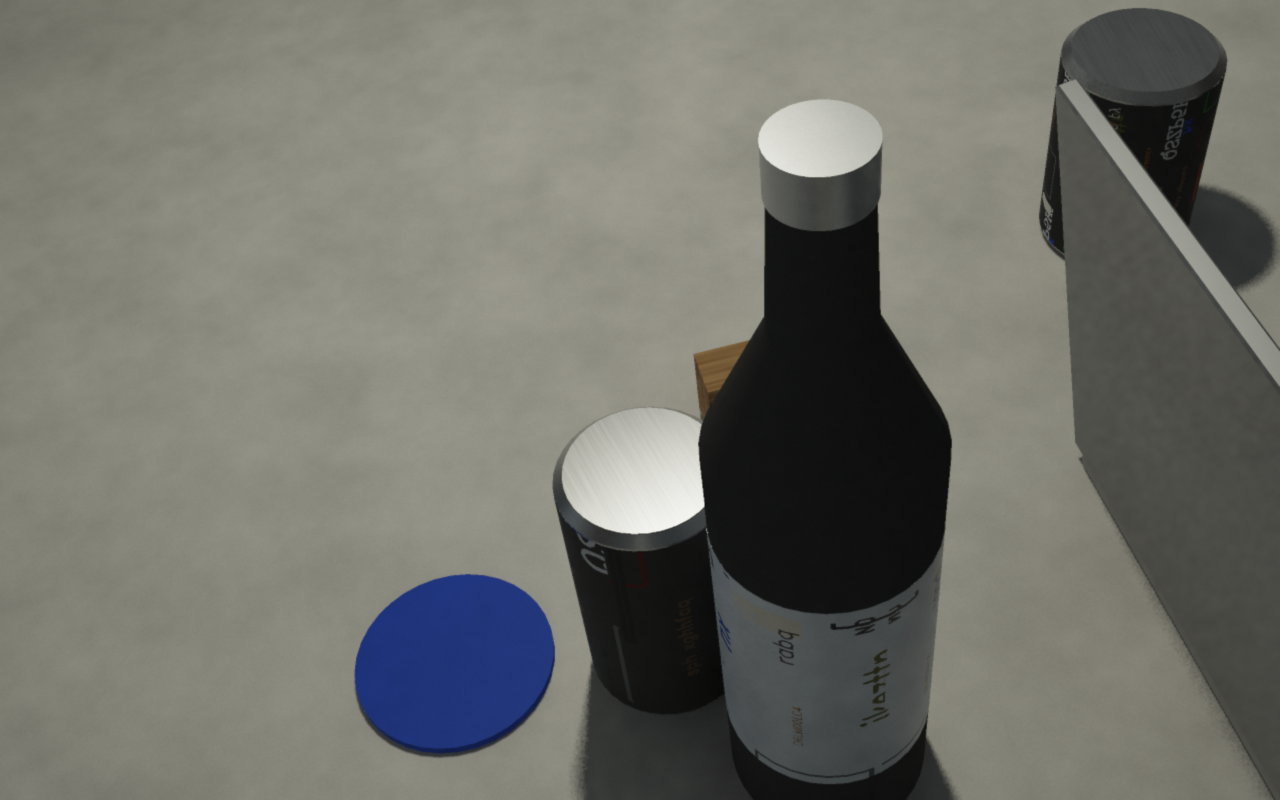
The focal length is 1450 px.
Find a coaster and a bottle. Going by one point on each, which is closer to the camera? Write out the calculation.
Coaster: pixel (454, 663), depth ≈ 61.3 cm
Bottle: pixel (825, 489), depth ≈ 40.5 cm
Depths: 40.5 < 61.3
Closer: bottle
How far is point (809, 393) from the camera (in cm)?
39.4
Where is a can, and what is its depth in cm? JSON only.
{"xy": [642, 558], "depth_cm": 50.6}
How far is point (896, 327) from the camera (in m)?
0.723
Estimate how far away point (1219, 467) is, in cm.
47.1
